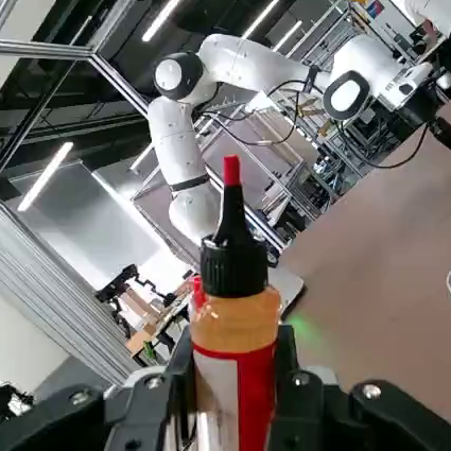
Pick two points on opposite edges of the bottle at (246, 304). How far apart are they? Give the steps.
Actual size ≈ 2.4 cm
Edges: (204, 302), (281, 307)
Apparent size = √((281 - 204)² + (307 - 302)²) = 77 px
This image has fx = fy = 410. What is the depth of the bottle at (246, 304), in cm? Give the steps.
Depth = focal length · actual size / apparent size = 410 · 2.4 / 77 = 12.8 cm
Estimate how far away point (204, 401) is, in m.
0.127
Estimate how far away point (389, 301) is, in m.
0.661
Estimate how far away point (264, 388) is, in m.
0.125
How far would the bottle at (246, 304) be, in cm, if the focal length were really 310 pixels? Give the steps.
Depth = focal length · actual size / apparent size = 310 · 2.4 / 77 = 9.7 cm
